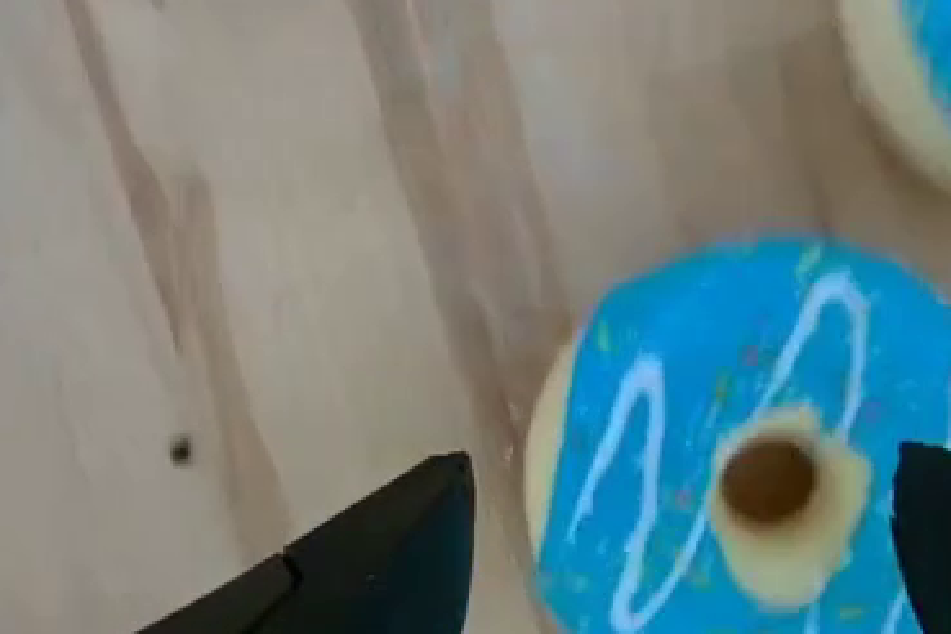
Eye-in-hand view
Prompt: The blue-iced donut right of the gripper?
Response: yes

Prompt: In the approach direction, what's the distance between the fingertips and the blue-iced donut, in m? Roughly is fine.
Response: 0.02

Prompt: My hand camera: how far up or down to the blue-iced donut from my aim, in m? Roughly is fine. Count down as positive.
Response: +0.02

